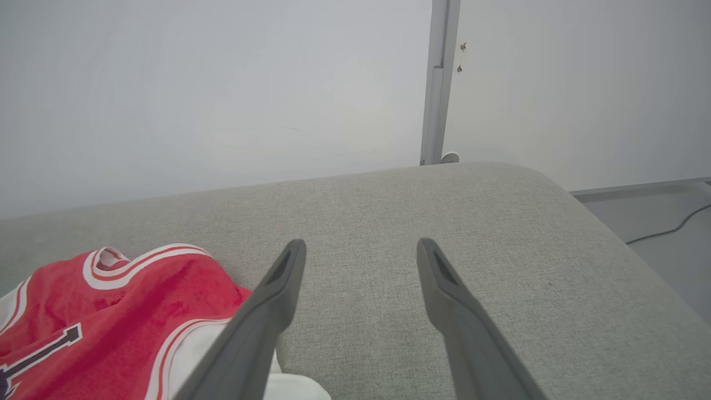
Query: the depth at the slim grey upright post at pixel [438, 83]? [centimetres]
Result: about 55.8 centimetres
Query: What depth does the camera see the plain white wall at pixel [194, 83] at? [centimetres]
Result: about 45.4 centimetres
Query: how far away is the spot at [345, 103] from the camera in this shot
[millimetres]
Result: about 506 millimetres
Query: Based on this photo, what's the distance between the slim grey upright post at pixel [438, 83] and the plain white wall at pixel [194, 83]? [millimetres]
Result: about 453 millimetres
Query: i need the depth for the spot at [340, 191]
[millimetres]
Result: about 366 millimetres
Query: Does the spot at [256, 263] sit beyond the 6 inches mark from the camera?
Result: yep
